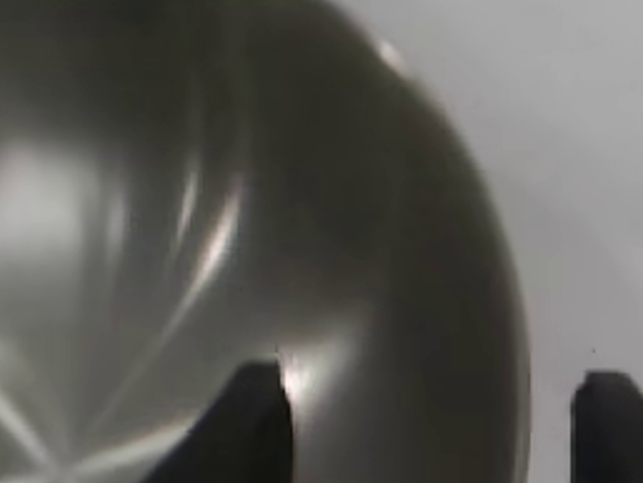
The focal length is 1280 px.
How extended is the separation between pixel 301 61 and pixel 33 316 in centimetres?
9.1

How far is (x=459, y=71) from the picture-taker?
36.9cm

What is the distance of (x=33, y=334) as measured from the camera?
0.328 metres

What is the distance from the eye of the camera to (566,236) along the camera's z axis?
1.121ft

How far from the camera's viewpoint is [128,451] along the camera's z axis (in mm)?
318

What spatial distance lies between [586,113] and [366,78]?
0.080m

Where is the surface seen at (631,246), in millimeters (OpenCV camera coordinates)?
(83, 2, 339)

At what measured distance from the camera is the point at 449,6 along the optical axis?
0.380 m

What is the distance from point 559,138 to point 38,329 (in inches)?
5.79

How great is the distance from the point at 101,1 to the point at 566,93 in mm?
133

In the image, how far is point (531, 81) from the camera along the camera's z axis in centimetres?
36.5

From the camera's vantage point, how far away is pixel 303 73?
1.037 ft

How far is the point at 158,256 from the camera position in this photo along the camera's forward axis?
13.02 inches

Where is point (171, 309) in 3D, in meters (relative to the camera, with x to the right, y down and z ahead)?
(-0.037, 0.017, 0.328)

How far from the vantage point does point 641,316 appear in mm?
330

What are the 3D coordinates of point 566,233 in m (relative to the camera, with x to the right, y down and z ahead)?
(0.066, -0.002, 0.342)

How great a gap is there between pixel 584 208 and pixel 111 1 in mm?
136
